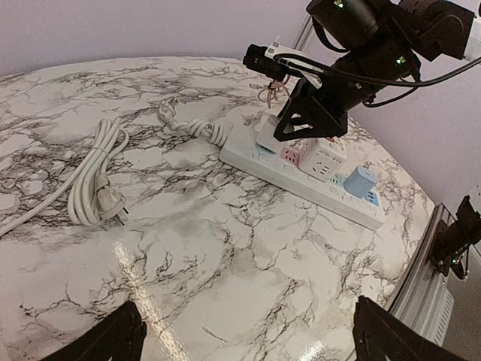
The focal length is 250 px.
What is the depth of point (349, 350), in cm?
24.6
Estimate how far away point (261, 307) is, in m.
0.254
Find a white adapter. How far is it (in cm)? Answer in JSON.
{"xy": [323, 156], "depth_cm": 36.1}
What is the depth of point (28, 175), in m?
0.241
